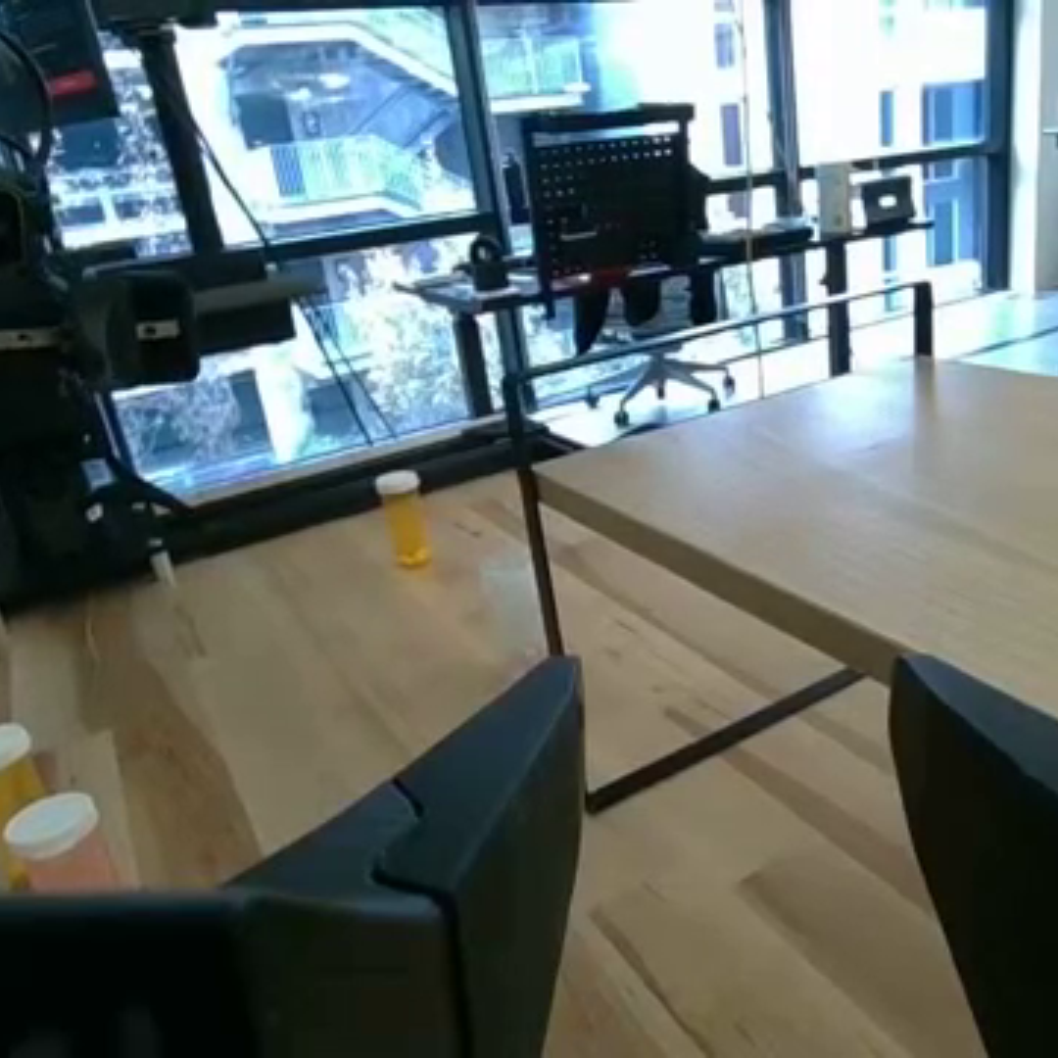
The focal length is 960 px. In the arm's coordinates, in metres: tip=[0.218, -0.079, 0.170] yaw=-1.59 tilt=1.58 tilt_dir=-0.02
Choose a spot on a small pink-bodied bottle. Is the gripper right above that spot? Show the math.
Small pink-bodied bottle: pixel (51, 833)
Going straight down, the gripper lands at: (777, 964)
Error right in the picture ≈ -0.222 m
Error up in the picture ≈ 0.155 m
Picture right, in the arm's axes = (cos(yaw), sin(yaw)) = (cos(-1.59), sin(-1.59)) = (-0.019, -1.000)
Picture up, in the arm's axes = (-sin(yaw), cos(yaw)) = (1.000, -0.019)
Move = error right * picture right + error up * picture up = -0.222 * (-0.019, -1.000) + 0.155 * (1.000, -0.019) = (0.159, 0.219) m
New position = tip + move = (0.218, -0.079) + (0.159, 0.219) = (0.377, 0.140) m
Length of the move = sqrt(0.159^2 + 0.219^2) = 0.271 m
Lined up (within 0.02 m)? 0.271 >= 0.02, so no
